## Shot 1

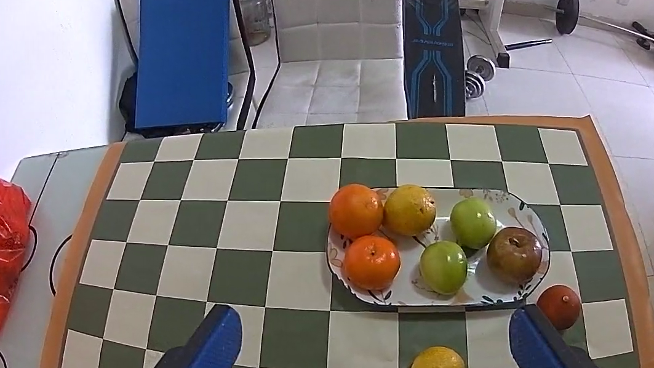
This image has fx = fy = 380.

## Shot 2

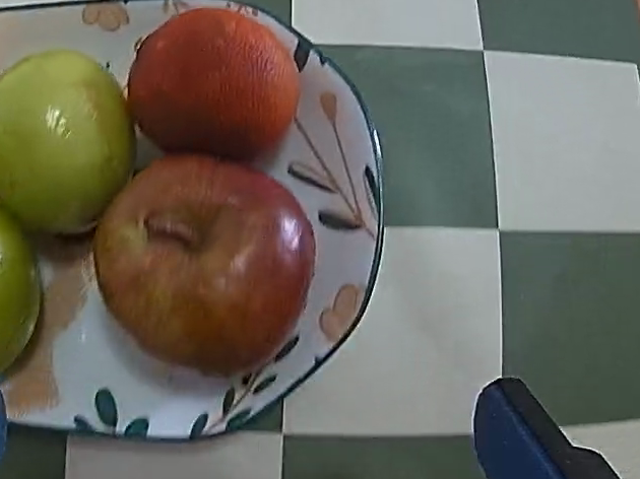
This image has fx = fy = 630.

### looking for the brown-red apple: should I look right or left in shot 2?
Left

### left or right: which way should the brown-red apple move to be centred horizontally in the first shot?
Left

